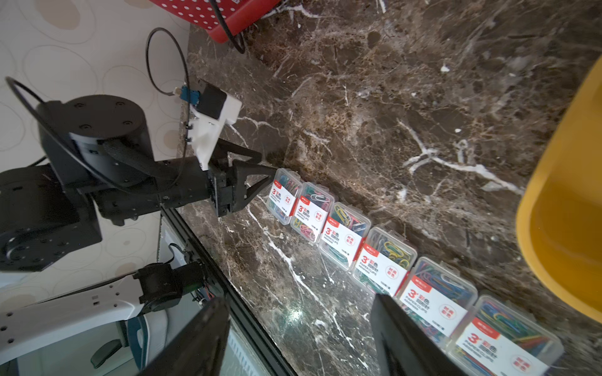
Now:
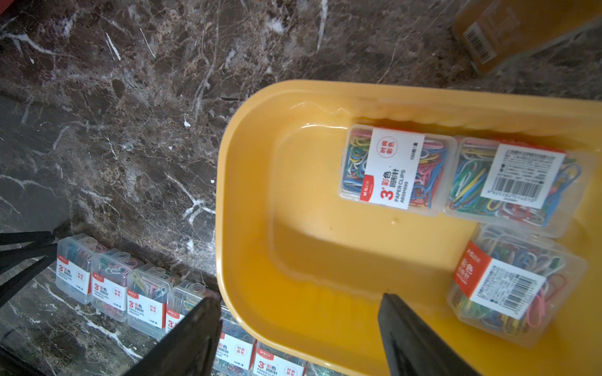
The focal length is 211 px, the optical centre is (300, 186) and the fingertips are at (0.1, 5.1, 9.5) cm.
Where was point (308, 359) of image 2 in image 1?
out of view
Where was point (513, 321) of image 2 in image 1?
out of view
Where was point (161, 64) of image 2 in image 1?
[433, 9]
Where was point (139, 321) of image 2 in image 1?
[331, 248]
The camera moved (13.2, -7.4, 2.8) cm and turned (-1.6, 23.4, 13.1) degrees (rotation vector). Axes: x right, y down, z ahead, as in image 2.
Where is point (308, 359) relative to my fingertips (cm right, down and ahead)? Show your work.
Match in image 1: out of view, so can't triangulate
Depth by eye ≈ 14.2 cm
Right of the camera ≈ 0.6 cm
Down from the camera ≈ 10.9 cm
Offset = (right, down, depth) − fingertips = (0.6, 10.9, 14.2) − (0.1, 5.1, 9.5) = (0.5, 5.8, 4.7) cm
Is that point where the fingertips would close? no
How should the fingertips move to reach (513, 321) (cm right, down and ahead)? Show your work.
Match in image 1: out of view, so can't triangulate
Depth by eye ≈ 14.8 cm
Right of the camera ≈ 15.0 cm
Down from the camera ≈ 8.9 cm
Offset = (right, down, depth) − fingertips = (15.0, 8.9, 14.8) − (0.1, 5.1, 9.5) = (14.9, 3.8, 5.3) cm
Is that point where the fingertips would close? no
